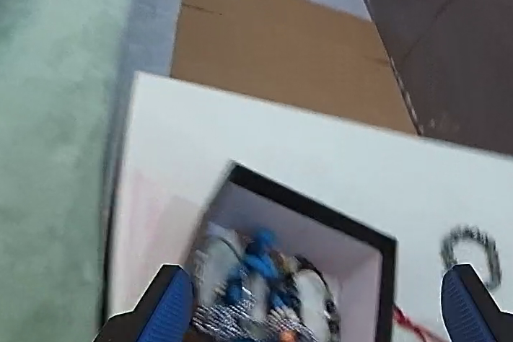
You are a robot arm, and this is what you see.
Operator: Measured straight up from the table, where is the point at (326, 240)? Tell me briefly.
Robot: It's 3.4cm up.
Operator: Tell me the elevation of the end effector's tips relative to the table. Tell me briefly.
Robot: The drop is 12.2cm.
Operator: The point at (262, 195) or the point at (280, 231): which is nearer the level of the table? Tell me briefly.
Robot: It's the point at (280, 231).
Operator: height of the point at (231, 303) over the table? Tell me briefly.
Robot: It's 2.3cm up.
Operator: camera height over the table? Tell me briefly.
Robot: It's 23.1cm up.
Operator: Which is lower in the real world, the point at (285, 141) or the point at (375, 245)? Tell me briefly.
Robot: The point at (285, 141) is lower.
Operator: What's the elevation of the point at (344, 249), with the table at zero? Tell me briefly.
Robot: Its height is 3.3cm.
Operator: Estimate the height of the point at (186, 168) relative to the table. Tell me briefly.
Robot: Its height is 0.0cm.
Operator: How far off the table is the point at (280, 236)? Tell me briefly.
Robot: It's 2.3cm up.
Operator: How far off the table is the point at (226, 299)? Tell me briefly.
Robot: Its height is 2.3cm.
